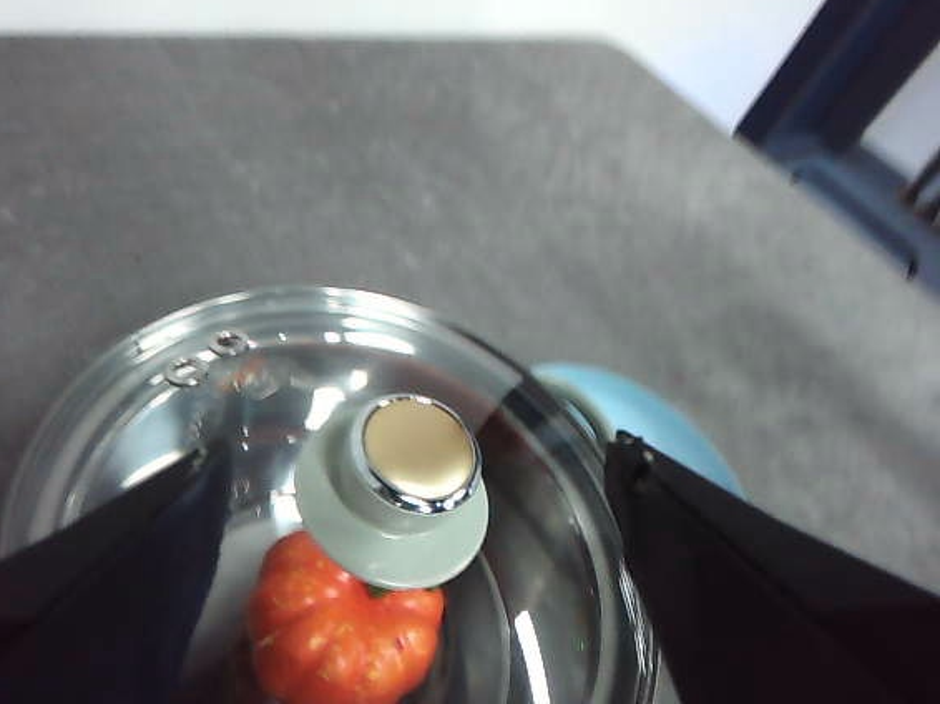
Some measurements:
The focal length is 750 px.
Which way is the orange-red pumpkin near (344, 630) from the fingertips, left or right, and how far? Left by 30mm.
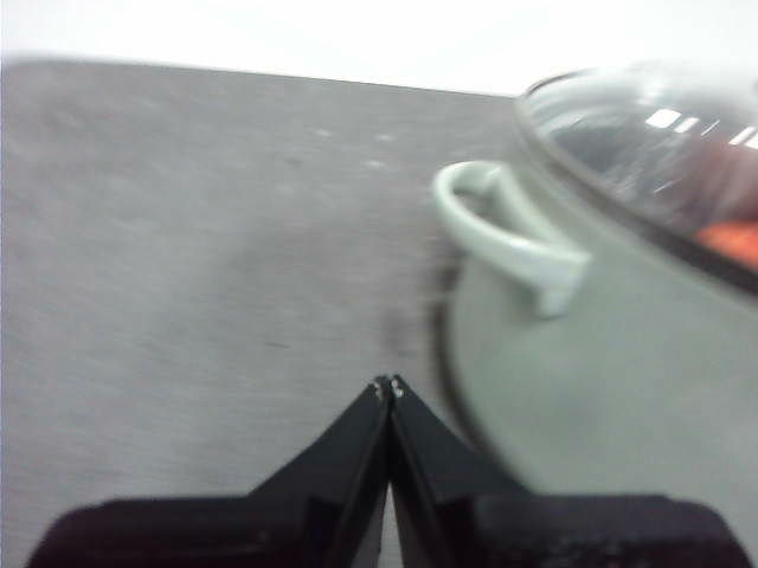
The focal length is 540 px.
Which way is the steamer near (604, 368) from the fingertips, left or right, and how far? Right by 72mm.
